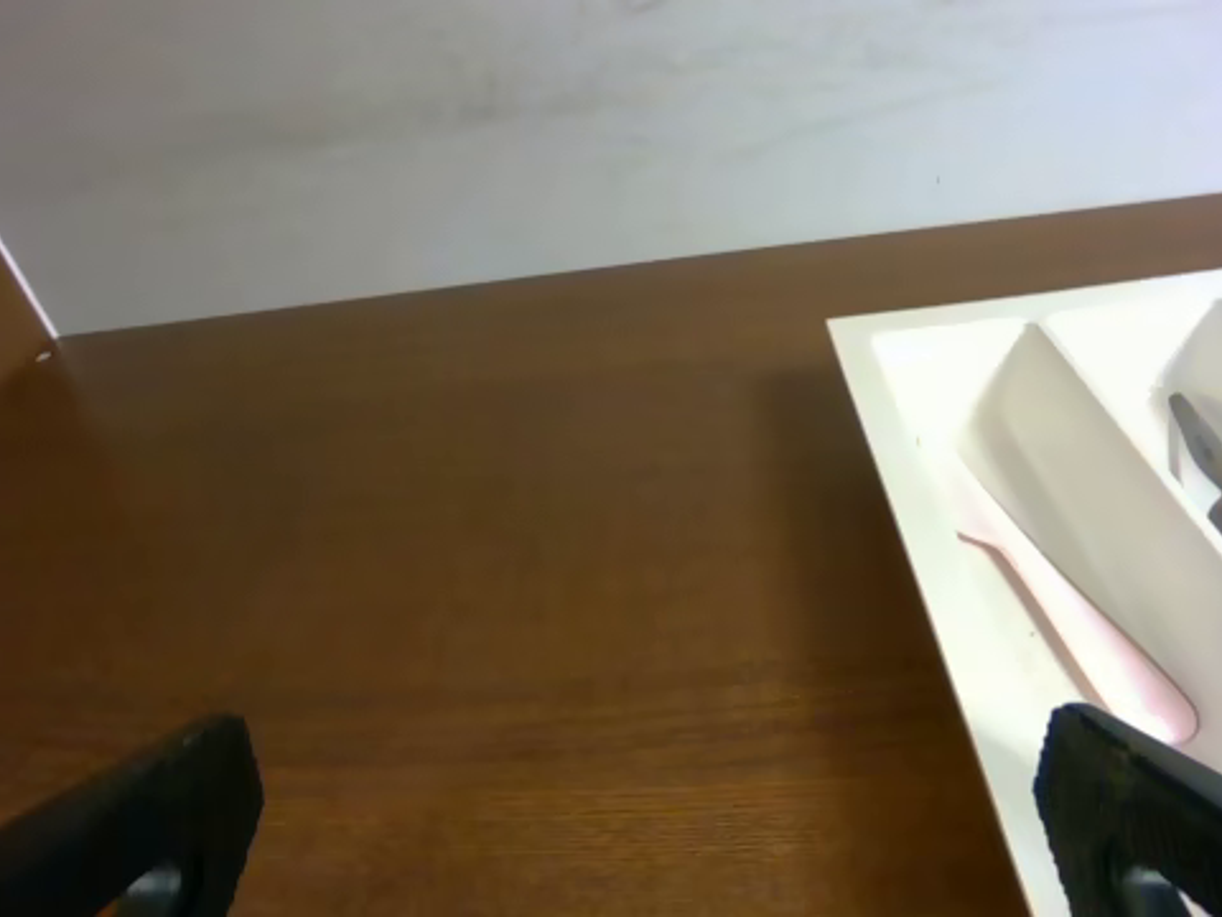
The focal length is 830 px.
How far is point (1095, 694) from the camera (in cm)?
27.1
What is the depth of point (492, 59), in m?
0.539
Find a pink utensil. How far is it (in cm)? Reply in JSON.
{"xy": [1129, 683], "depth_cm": 27.1}
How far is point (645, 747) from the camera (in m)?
0.281
